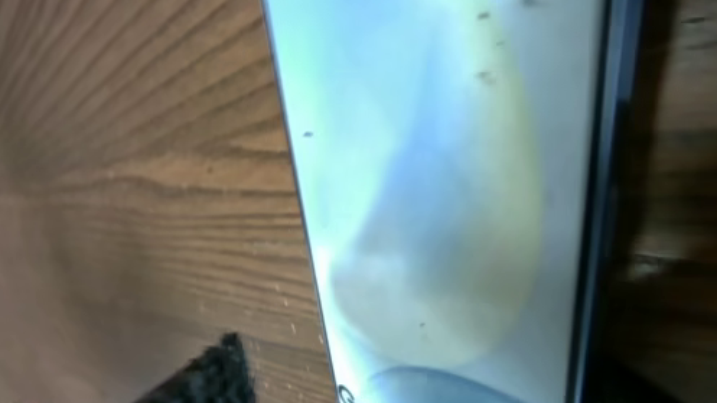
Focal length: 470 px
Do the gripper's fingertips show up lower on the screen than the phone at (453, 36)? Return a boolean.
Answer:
true
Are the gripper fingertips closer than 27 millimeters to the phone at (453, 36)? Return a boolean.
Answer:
false
